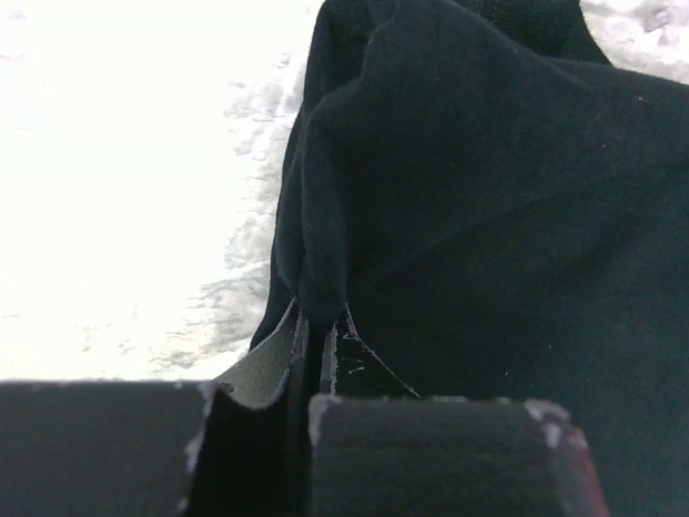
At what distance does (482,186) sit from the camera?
0.14m

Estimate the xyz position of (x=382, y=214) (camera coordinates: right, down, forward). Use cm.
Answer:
(1.3, -1.5, 14.5)

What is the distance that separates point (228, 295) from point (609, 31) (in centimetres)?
15.3

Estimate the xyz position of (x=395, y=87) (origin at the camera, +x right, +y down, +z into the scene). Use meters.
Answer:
(0.015, -0.051, 0.128)

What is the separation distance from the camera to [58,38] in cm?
11.9

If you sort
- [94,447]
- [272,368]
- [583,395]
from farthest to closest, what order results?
[583,395] > [272,368] > [94,447]

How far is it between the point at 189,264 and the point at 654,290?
0.17 m

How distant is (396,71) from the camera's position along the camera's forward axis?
126 millimetres

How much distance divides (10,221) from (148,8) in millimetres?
79

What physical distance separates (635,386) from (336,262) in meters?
0.13

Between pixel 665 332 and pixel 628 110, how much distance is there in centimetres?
8.6

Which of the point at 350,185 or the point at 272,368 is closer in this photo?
the point at 272,368

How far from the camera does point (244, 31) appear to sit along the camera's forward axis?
124 mm

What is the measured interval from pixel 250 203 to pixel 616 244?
130mm

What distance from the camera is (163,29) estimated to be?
0.399ft

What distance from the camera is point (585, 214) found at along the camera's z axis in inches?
5.89

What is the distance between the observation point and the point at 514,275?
0.508 ft

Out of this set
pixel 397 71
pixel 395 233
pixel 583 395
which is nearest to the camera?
pixel 397 71

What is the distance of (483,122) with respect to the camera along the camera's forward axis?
0.13 meters

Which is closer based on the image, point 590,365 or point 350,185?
point 350,185

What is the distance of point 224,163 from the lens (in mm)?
137

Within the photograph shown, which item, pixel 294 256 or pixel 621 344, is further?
pixel 621 344

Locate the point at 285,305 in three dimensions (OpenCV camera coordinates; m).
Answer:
(-0.020, 0.016, 0.152)
